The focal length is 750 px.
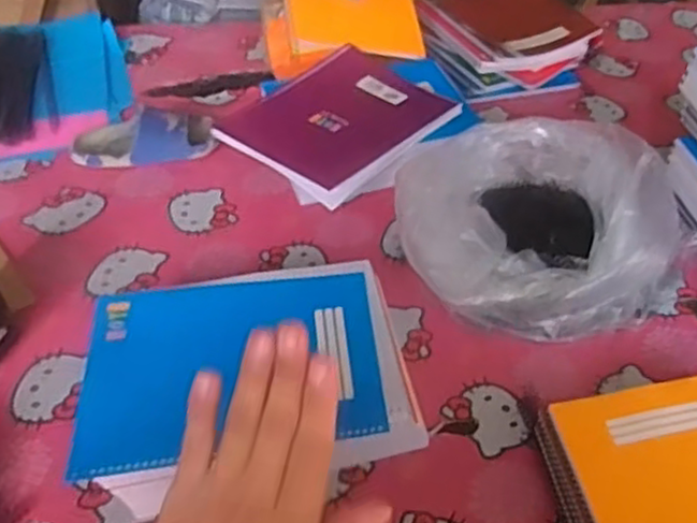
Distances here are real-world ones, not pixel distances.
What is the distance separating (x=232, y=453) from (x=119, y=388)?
35.7cm

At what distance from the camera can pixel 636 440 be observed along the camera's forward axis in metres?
0.629

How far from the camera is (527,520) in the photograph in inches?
25.19

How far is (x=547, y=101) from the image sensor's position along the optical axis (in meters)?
1.148

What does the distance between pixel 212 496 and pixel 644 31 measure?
1249 mm

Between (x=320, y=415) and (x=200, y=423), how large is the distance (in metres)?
0.061

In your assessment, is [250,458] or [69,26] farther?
[69,26]

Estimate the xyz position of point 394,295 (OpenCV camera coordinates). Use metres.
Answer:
(0.056, 0.039, 0.863)

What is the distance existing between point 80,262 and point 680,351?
676 millimetres

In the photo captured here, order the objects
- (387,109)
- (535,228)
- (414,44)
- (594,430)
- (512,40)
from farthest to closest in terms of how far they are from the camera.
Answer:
(512,40) > (414,44) > (387,109) > (535,228) > (594,430)

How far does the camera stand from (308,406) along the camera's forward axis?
383mm

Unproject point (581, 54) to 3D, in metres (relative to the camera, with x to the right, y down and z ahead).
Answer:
(0.386, -0.344, 1.196)

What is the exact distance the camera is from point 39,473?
726 mm

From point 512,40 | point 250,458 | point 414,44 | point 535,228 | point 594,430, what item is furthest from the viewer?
point 512,40

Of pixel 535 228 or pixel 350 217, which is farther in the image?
pixel 350 217

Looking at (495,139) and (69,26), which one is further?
(69,26)

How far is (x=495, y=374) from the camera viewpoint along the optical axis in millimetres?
764

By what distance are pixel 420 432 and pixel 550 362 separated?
163 millimetres

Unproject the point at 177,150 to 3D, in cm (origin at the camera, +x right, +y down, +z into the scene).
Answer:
(-21.2, -14.4, 104.8)

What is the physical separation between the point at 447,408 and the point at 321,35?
0.631 metres

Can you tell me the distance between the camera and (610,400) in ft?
2.169

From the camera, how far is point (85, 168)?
3.431 feet

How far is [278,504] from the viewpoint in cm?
38.5
